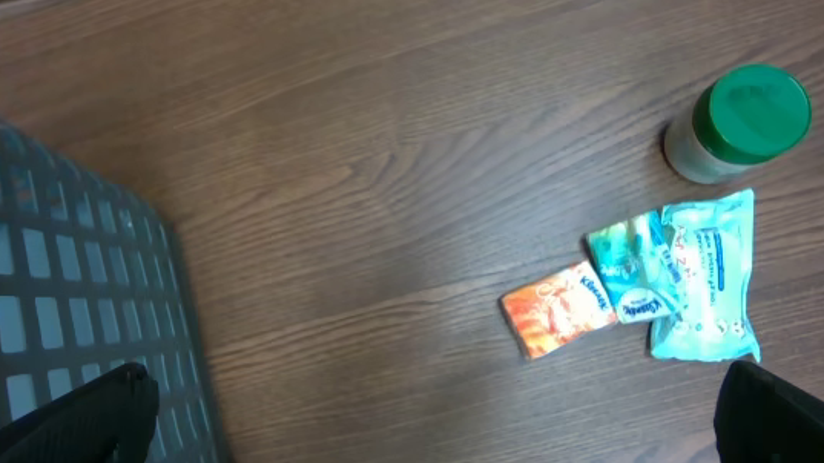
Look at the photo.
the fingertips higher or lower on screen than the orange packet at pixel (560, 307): Lower.
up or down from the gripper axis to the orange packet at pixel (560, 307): Down.
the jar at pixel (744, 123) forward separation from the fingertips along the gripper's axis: 25.4 cm.
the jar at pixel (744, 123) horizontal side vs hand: Right.
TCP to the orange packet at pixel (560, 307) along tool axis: 23.5 cm.
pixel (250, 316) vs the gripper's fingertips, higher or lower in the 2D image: Higher.
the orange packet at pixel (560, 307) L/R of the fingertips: Right.
